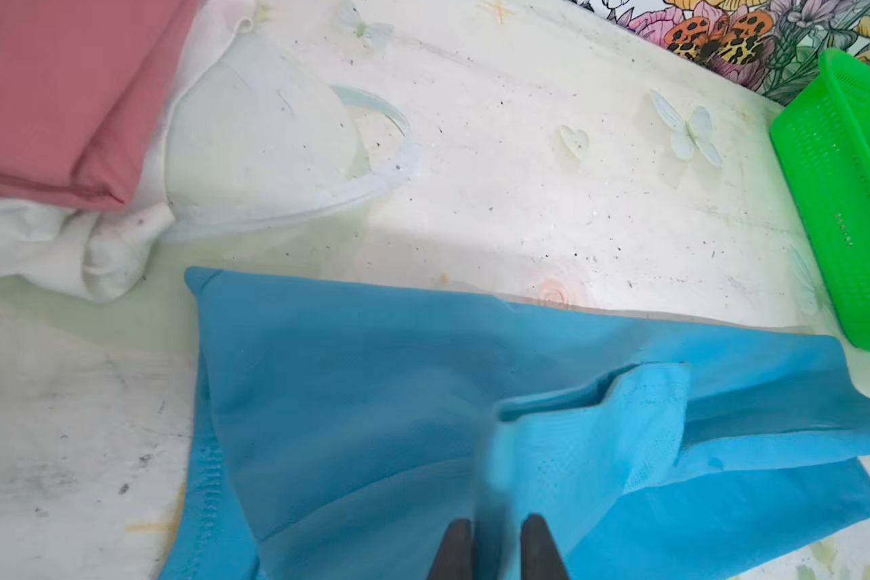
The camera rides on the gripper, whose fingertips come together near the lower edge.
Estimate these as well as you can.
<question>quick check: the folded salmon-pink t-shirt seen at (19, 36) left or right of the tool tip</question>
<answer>Left, that's it.</answer>
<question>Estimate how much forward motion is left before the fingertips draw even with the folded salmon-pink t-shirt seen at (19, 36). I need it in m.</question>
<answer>Still 0.148 metres.</answer>
